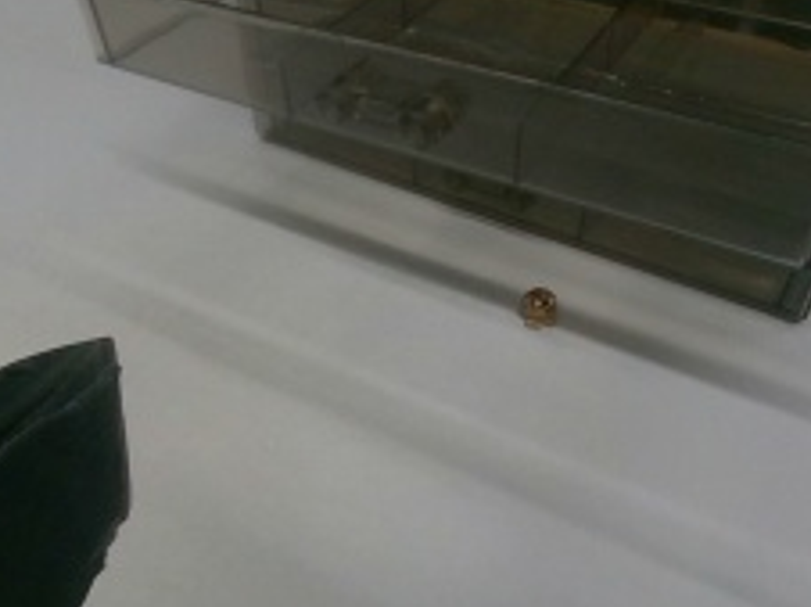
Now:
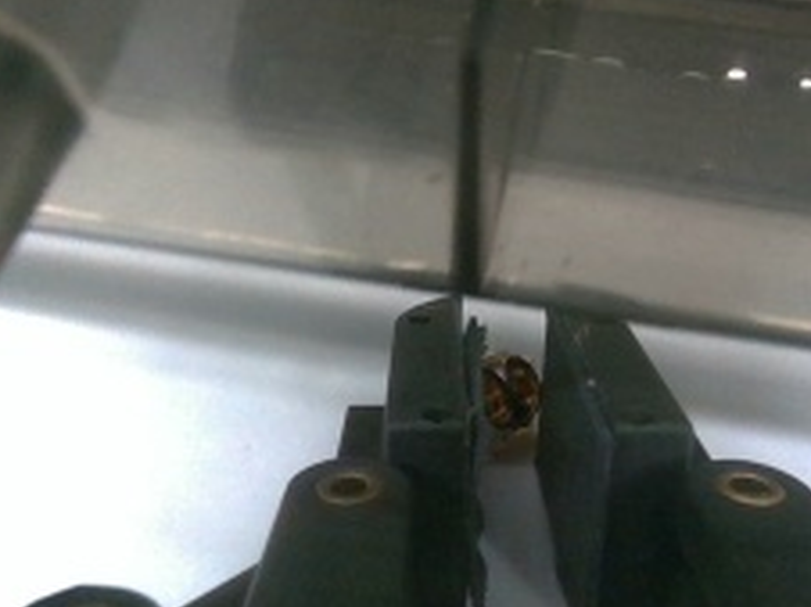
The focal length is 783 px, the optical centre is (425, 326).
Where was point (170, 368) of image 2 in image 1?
[396, 282]
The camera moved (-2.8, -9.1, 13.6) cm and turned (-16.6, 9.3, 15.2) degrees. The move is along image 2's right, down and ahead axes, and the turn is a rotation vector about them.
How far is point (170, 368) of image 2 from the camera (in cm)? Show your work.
Same point in image 1: (396, 282)
Lens distortion: small
Corrected for the turn = (396, 282) rotated by (16.6, -9.3, -15.2) degrees = (218, 71)
Disparity in y = 71 - 368 = -297 px
Pixels from centre = 71 - 326 = -255 px
Depth = (focal length * move down - pixels from centre * move ahead) / disparity = (783 * (-9.1) - (-255) * 13.6) / (-297) = (-7125.3 - (-3468)) / (-297) = -3657.3 / (-297) = 12.3 cm
